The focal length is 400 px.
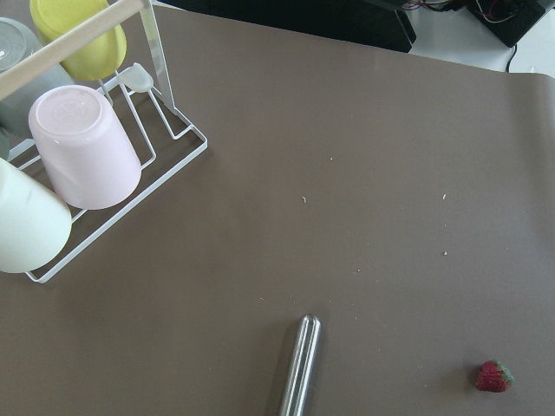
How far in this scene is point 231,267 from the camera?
43.5 centimetres

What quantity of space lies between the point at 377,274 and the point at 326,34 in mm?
338

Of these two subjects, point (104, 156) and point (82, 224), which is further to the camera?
point (82, 224)

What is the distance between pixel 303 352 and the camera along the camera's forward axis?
408mm

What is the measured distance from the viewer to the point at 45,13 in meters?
0.312

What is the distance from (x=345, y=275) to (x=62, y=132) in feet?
1.014

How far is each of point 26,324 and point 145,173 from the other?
18.9 cm

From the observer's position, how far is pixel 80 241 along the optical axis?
41.9 centimetres

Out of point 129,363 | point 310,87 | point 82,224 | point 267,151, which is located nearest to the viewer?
point 129,363

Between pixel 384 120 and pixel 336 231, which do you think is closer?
pixel 336 231

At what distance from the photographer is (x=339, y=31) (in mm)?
555

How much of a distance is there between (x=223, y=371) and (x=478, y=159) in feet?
1.325

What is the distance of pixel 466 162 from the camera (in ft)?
1.693

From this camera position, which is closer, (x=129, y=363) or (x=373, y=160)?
(x=129, y=363)

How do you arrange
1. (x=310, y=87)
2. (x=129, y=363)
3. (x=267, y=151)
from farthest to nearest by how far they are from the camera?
(x=310, y=87)
(x=267, y=151)
(x=129, y=363)

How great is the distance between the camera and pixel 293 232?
45.6 centimetres

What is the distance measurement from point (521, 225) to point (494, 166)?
3.20 inches

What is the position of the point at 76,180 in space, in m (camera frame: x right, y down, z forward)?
(-0.156, -0.023, 0.313)

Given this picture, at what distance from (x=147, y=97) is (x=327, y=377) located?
37.4 centimetres

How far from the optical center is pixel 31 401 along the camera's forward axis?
37.1cm

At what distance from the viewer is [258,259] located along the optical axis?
441mm

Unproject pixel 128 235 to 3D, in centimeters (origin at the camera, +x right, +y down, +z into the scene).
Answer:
(-15.9, 2.7, 42.9)

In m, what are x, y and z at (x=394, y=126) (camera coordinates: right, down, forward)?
(0.149, -0.108, 0.516)
